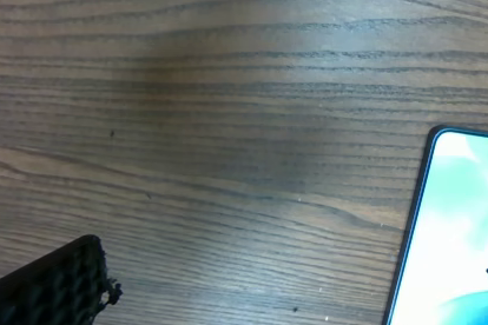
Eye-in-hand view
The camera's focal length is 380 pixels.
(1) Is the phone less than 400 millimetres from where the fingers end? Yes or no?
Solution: Yes
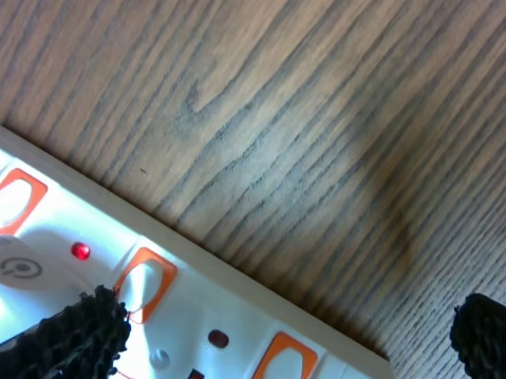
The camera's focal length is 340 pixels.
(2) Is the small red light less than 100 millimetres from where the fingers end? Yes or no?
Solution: Yes
